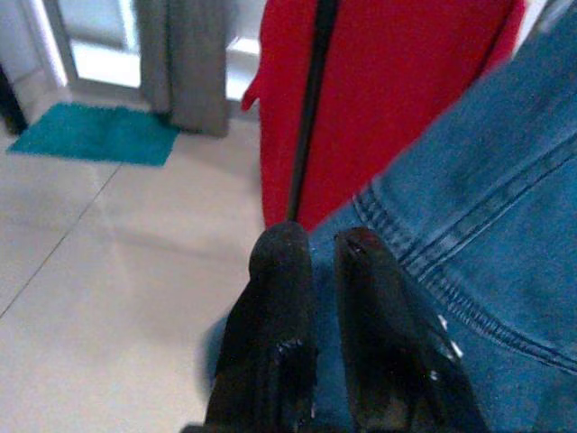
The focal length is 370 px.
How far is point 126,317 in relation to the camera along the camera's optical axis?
32.23 inches

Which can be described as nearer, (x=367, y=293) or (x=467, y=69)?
(x=367, y=293)

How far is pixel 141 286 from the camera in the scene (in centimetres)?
87.0

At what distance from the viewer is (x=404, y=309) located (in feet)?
0.21

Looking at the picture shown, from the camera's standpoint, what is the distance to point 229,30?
108.0 centimetres

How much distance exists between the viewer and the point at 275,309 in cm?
6.4

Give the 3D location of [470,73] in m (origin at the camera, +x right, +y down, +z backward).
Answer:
(0.176, -0.141, -0.361)

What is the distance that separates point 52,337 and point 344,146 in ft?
2.39

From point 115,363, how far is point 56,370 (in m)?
0.11

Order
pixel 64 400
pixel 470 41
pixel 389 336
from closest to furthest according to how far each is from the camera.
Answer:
1. pixel 389 336
2. pixel 470 41
3. pixel 64 400

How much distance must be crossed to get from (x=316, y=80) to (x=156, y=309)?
2.063 feet

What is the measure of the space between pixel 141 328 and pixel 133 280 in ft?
0.42

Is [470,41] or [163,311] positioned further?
[163,311]

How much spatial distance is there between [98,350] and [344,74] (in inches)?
28.62

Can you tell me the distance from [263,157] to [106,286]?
501 millimetres

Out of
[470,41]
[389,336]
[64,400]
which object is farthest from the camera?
[64,400]

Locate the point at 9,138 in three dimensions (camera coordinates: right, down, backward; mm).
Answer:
(-905, -248, -1166)

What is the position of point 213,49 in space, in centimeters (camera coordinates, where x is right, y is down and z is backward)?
(-23.2, -49.1, -107.5)

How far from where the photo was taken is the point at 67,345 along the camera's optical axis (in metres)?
0.77

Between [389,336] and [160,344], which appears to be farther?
[160,344]

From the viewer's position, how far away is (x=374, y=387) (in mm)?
64

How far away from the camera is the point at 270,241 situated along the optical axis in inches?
3.35

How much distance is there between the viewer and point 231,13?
1053 mm
